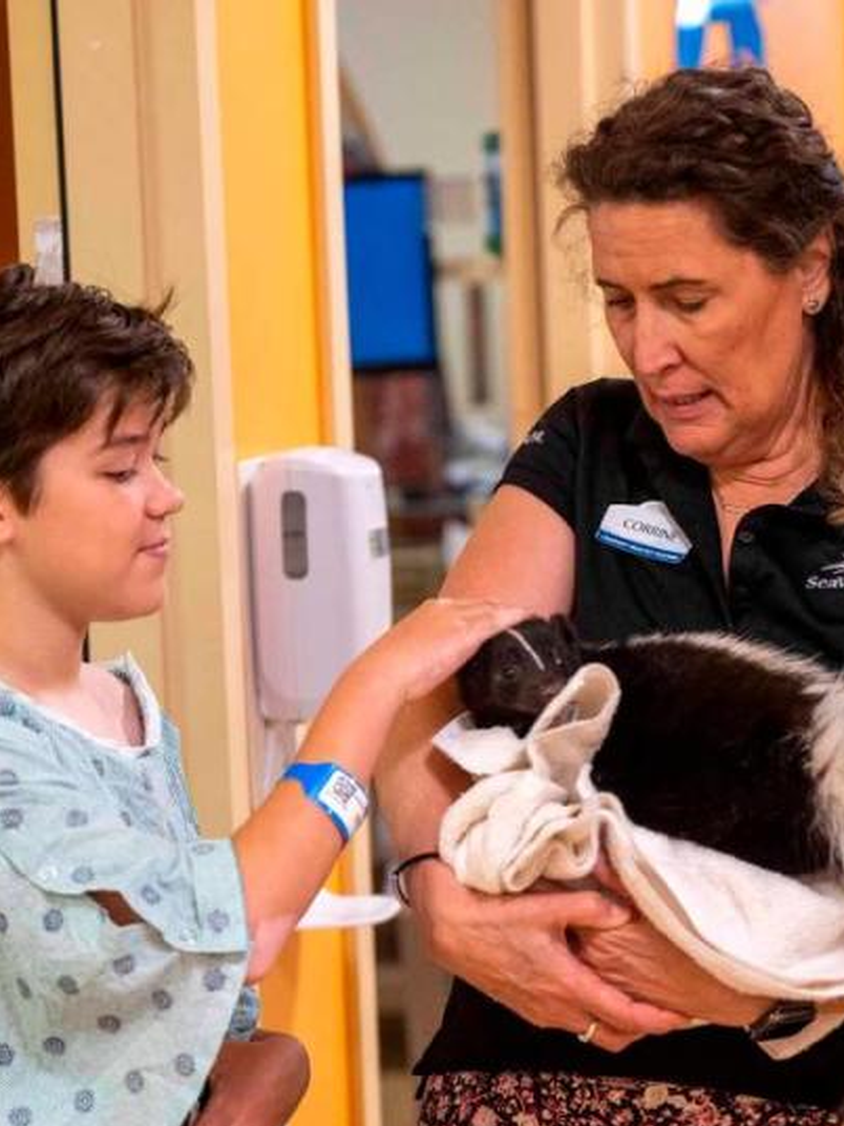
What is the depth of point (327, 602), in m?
5.410
